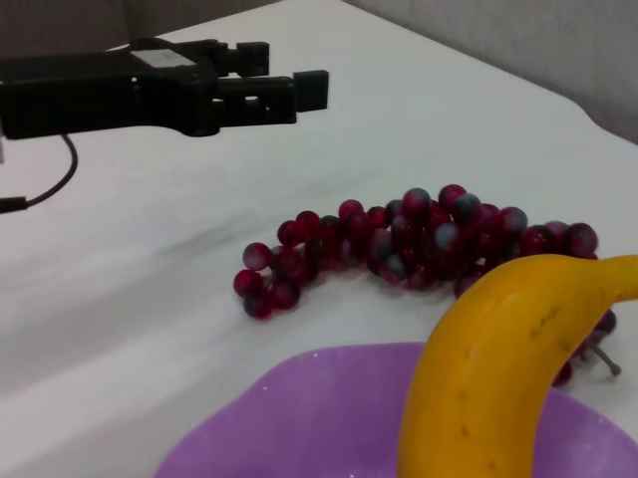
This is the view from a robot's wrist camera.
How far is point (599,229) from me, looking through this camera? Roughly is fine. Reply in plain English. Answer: Roughly 45 centimeters.
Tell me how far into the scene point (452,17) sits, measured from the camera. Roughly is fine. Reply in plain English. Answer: Its depth is about 71 centimeters.
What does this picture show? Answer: It shows a banana on a purple dish, a bunch of dark red grapes on a white table, and a black gripper.
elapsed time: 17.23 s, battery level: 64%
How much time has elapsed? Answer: 17.23 s
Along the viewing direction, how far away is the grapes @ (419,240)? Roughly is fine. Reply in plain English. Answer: 40 centimeters, roughly.
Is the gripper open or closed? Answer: The gripper looks closed or nearly closed.
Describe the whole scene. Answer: A white table holds a bunch of dark red and purple grapes, with a purple dish in front of them and a yellow banana over the dish. A black gripper reaches in from the upper left, with a dark cable below it. Grey surfaces are visible beyond the table.
